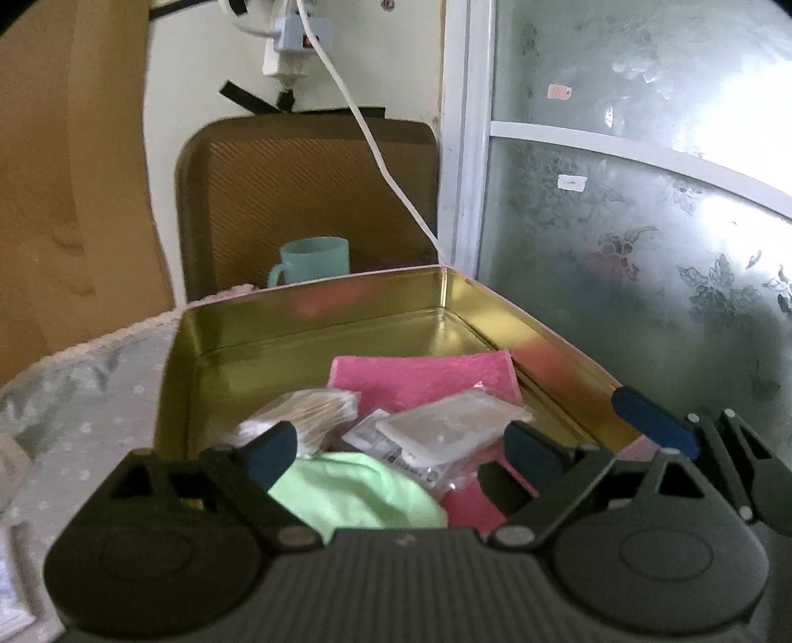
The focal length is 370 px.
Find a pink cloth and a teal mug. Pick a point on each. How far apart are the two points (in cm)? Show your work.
Pink cloth: pixel (426, 371), depth ~ 33.8 cm
Teal mug: pixel (312, 260), depth ~ 38.0 cm
Offset across the image ~ 16.4 cm
Depth offset = 38.0 - 33.8 = 4.2 cm
Straight-line distance = sqrt(offset across the image**2 + depth offset**2) = sqrt(16.4**2 + 4.2**2) = 16.9 cm
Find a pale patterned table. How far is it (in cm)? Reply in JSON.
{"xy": [89, 396], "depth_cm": 29.0}
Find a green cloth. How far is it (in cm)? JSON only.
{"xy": [357, 490], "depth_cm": 19.6}
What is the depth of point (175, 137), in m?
0.287
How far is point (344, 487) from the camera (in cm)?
19.7
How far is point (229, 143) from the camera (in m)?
0.311
